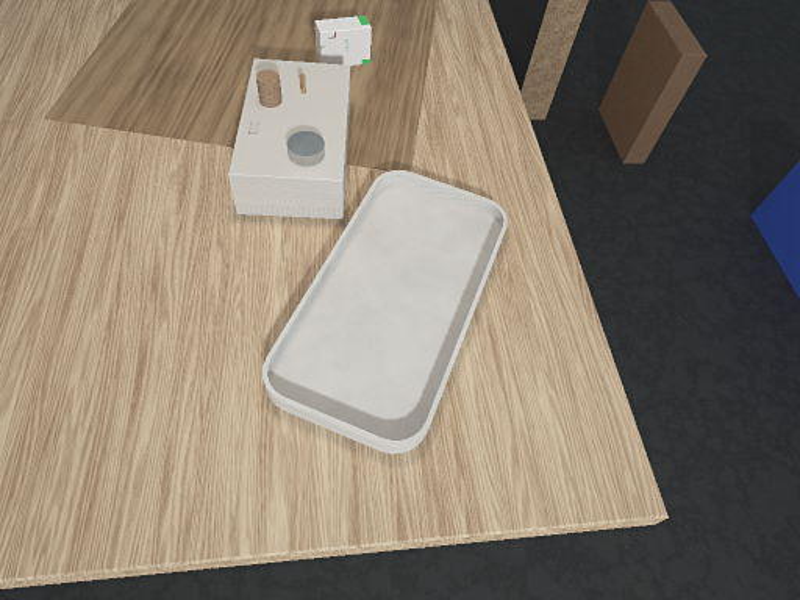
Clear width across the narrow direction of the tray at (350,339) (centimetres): 14.1
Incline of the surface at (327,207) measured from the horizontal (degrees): 90
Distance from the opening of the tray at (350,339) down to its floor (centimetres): 1.6
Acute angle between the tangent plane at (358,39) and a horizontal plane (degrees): 90
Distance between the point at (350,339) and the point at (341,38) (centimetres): 41.3
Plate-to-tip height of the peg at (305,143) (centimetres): 1.3
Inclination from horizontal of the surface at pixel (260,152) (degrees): 0
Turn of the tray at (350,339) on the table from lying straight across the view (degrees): 68
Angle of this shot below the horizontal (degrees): 56
